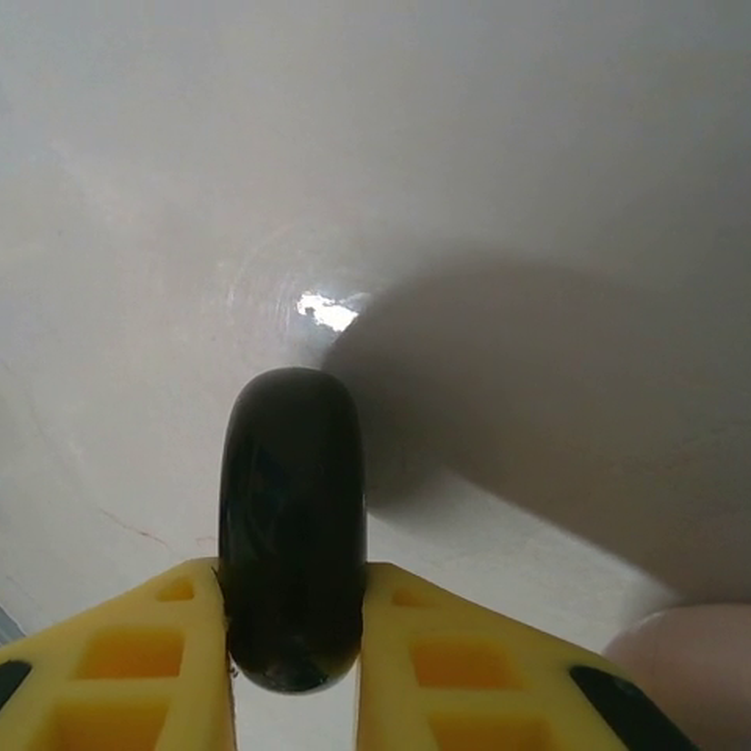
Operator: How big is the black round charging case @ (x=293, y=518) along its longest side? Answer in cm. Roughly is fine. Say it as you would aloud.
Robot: five centimetres
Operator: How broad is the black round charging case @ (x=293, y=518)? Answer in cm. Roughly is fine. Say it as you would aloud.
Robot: two centimetres
